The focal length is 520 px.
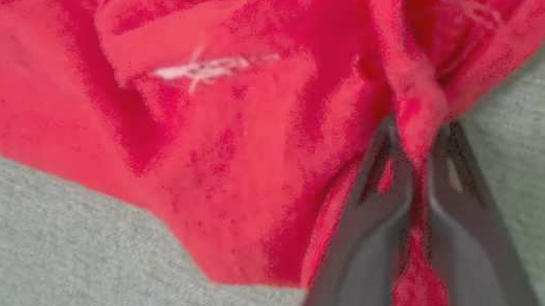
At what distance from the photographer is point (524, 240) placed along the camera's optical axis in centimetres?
10.1

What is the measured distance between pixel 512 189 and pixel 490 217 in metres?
0.03

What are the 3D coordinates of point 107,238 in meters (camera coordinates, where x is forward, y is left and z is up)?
(0.161, 0.044, -0.023)

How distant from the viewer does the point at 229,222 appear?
4.76 inches

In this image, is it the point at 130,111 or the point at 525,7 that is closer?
the point at 525,7

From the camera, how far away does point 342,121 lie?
0.344 ft

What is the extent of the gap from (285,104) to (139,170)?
1.71 inches

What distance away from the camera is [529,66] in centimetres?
9.5

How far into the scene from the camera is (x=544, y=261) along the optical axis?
0.10 meters

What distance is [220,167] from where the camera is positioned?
119mm

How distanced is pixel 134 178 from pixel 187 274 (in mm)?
31

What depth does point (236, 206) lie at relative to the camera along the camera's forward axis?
0.391ft

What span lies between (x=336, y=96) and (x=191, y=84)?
0.03 metres

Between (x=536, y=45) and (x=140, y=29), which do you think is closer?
(x=536, y=45)

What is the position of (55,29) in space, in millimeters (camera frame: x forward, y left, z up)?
(138, 51, 30)

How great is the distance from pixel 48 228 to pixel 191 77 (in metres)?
0.08

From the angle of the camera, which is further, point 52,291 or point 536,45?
point 52,291

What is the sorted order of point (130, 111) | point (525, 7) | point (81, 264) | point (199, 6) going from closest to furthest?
point (525, 7)
point (199, 6)
point (130, 111)
point (81, 264)

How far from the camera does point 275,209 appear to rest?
11.5 centimetres

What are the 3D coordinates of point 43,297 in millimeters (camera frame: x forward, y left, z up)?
(181, 67, -43)

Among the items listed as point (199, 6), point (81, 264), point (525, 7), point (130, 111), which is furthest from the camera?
point (81, 264)

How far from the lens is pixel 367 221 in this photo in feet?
0.26
